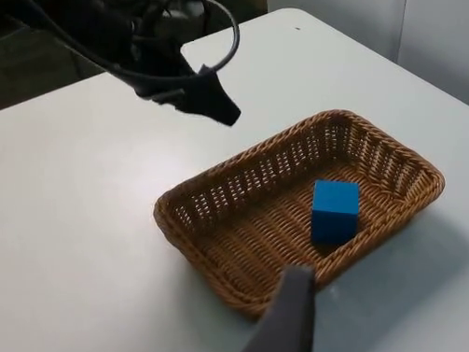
longest dimension the blue cube at (335, 209)
(Unit: m) Round it. Digits only. 0.07
Looking at the blue cube at (335, 209), how wide is it (m)? Round it. Digits only. 0.05
Straight-line distance, the whole basket at (233, 218) to the blue cube at (335, 209) (m)? Round it. Digits only. 0.13
How far from the camera would you say the blue cube at (335, 209) is (m)? Round it. Digits only. 0.62
